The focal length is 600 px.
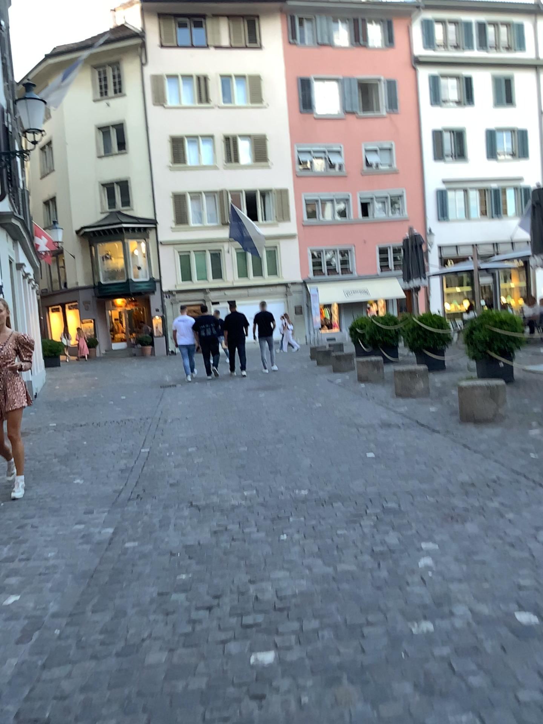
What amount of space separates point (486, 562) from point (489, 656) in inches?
32.2

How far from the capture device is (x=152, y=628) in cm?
260

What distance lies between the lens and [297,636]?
240 cm

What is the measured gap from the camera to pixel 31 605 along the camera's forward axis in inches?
116

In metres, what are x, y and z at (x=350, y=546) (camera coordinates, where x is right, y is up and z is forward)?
(0.44, -1.04, 3.26)

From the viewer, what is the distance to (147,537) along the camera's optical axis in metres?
3.72

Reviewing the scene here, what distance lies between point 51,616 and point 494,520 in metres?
2.43

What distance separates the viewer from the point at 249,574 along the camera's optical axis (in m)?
3.02

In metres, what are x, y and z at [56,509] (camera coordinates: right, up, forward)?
(-1.59, -1.15, 4.47)

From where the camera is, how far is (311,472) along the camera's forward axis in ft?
15.7

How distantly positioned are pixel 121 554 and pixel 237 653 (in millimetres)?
1371

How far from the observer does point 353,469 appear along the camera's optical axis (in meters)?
4.79

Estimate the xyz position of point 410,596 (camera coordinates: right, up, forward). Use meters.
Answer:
(0.61, -1.06, 2.64)

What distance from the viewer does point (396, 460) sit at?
195 inches

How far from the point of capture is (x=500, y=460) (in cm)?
473
